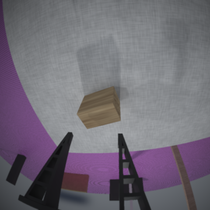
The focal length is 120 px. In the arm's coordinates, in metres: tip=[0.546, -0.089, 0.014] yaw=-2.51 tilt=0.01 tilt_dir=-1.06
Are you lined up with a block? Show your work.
Block: pixel (100, 108)
Where the gripper would land: (98, 113)
Offset right in the image ≈ 0.003 m
Offset up in the image ≈ 0.008 m
Image right, in the arm's axes = (cos(yaw), sin(yaw)) = (cos(-2.51), sin(-2.51)) = (-0.807, -0.590)
Image up, in the arm's axes = (-sin(yaw), cos(yaw)) = (0.590, -0.807)
Move = offset right × image right + offset up × image up = 0.003 × (-0.807, -0.590) + 0.008 × (0.590, -0.807) = (0.002, -0.008) m
Goal = tip + move = (0.546, -0.089) + (0.002, -0.008) = (0.548, -0.097) m
Length of the move = √(0.002² + (-0.008)²) = 0.008 m
Lined up (within 0.02 m)? 0.008 < 0.02, so yes
